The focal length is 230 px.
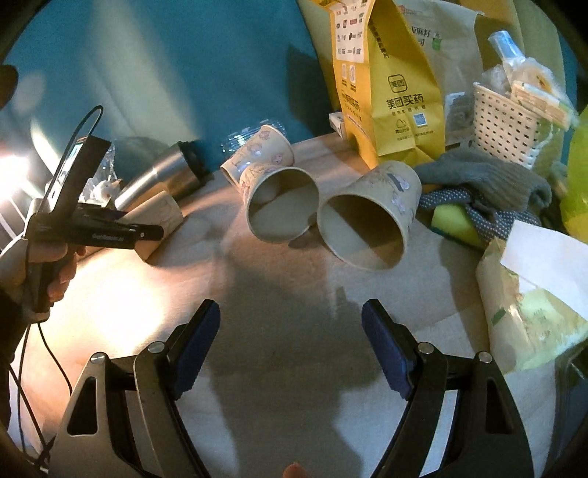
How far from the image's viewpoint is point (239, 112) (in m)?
0.336

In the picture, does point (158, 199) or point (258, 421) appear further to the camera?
point (158, 199)

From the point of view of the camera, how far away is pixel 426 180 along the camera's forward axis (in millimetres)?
174

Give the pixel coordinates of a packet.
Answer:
[529, 294]

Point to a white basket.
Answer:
(507,121)

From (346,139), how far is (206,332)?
35.5 cm

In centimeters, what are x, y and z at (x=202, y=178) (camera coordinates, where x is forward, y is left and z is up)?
(34.5, 14.7, 10.4)

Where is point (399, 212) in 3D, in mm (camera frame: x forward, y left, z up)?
(134, -70, 18)

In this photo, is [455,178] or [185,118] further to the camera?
[185,118]

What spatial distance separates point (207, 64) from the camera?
0.265 meters

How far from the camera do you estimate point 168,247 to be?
0.905 feet

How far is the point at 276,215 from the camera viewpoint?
0.233 m

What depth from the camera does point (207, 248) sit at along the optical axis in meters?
0.252

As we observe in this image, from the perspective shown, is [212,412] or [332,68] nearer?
[212,412]

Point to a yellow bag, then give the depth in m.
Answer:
(386, 84), 0.166 m

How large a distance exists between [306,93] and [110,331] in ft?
1.566

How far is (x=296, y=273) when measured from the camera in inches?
7.84

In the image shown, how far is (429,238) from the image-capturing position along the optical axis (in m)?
0.180

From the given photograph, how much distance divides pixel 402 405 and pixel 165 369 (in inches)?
5.44

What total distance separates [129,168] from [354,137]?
0.432 m
